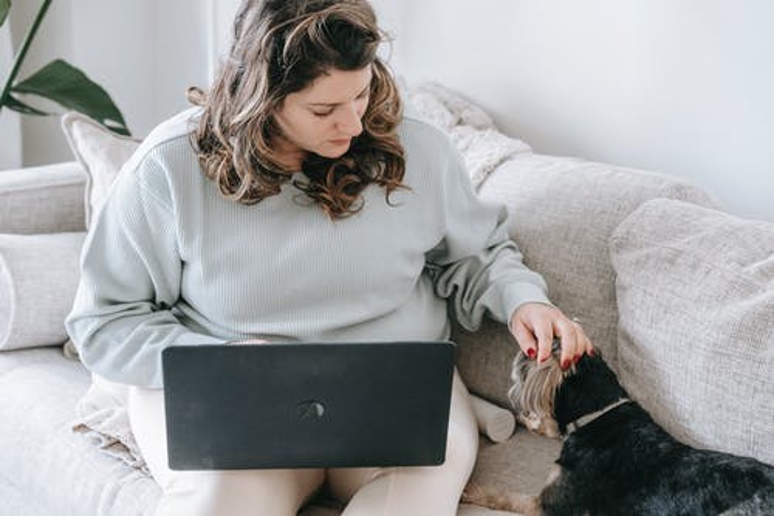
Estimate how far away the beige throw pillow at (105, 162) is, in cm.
210.7
